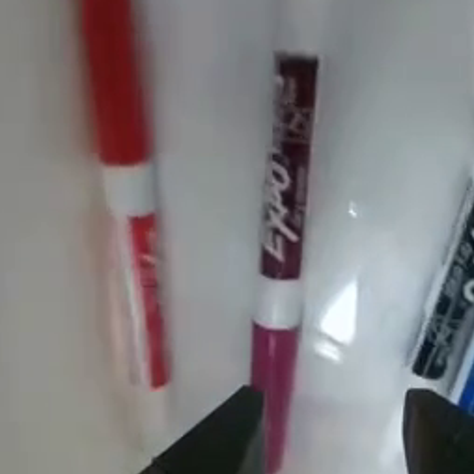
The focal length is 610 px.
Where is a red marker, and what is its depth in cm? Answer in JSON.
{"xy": [107, 17], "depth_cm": 12.2}
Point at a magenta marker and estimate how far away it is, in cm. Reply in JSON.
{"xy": [297, 64], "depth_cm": 12.5}
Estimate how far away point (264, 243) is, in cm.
14.4
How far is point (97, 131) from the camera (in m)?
0.13
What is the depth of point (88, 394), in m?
0.16
